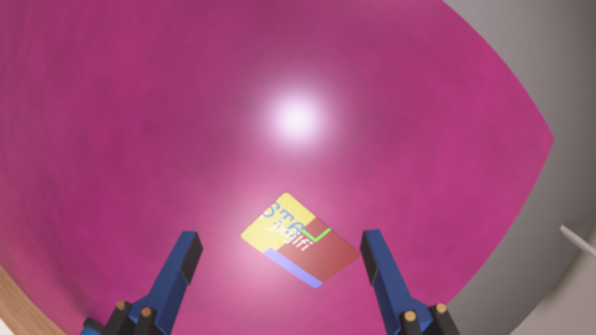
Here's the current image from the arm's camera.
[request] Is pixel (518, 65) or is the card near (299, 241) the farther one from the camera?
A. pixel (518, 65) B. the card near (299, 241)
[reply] A
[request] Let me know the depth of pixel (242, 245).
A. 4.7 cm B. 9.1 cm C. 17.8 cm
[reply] C
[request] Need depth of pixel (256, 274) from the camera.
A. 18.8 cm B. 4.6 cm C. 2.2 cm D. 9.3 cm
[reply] A
